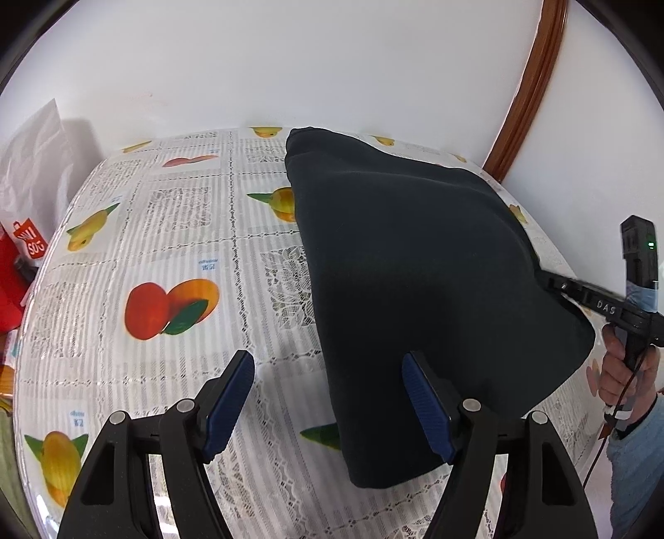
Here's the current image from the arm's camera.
Give the depth of the fruit-print tablecloth at pixel (166, 232) relative to the camera. Roughly is fine. Answer: I'd estimate 21 centimeters.
Distance of pixel (168, 139) from the lens? Roughly is fine. Answer: That's 34 centimeters.
Does the camera see the dark cloth at pixel (415, 290) from a shorter distance than pixel (111, 256)? Answer: yes
For this image, is the camera closer to pixel (255, 248) or not, when compared with pixel (235, 291)? Answer: no
